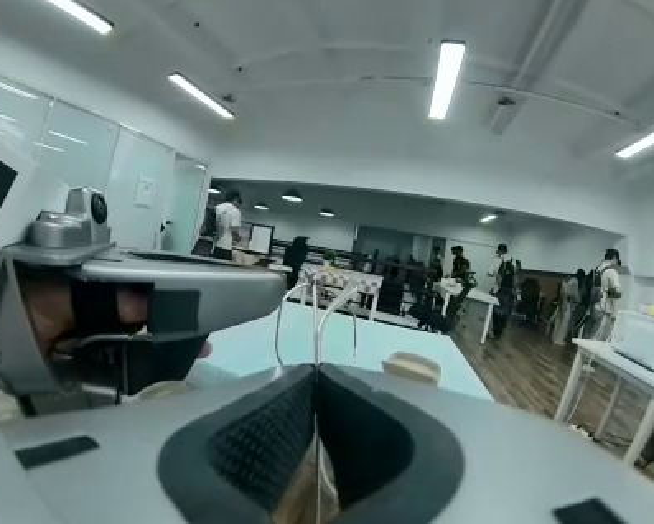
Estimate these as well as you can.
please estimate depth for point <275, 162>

13.9 feet.

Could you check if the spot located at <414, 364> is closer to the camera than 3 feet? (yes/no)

Yes.

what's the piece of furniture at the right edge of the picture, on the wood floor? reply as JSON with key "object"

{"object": "white table"}

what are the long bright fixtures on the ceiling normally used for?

They are used to light up the room.

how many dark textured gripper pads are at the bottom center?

There are two dark gripper pads.

